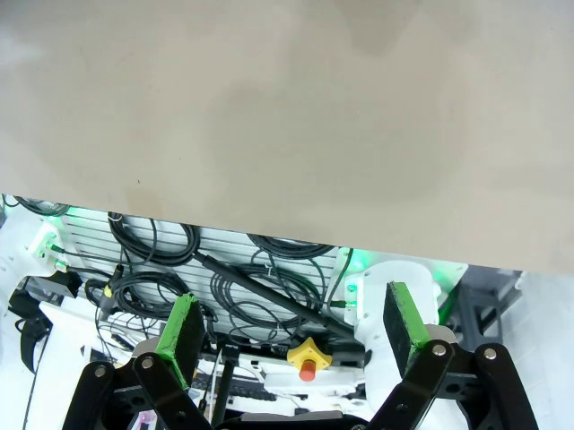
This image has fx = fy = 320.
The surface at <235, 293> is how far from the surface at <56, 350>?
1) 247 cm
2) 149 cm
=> 1) 247 cm
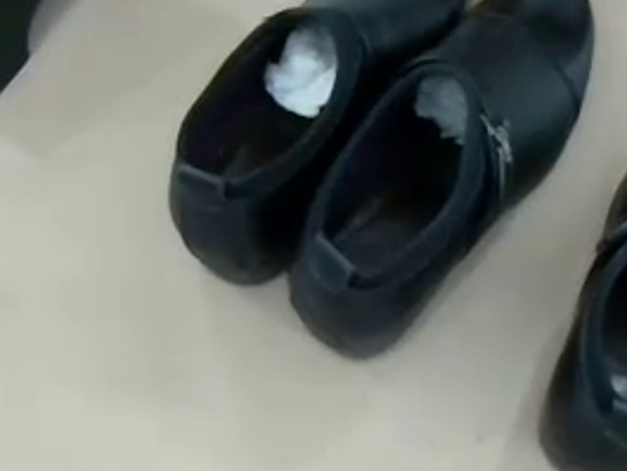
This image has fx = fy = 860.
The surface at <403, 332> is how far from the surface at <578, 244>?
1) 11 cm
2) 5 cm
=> 1) 11 cm
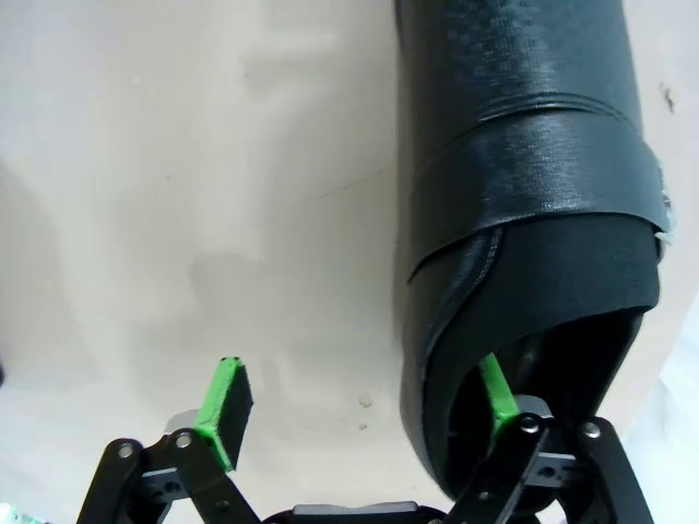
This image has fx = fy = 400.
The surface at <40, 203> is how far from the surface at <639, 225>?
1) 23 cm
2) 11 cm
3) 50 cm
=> 1) 23 cm
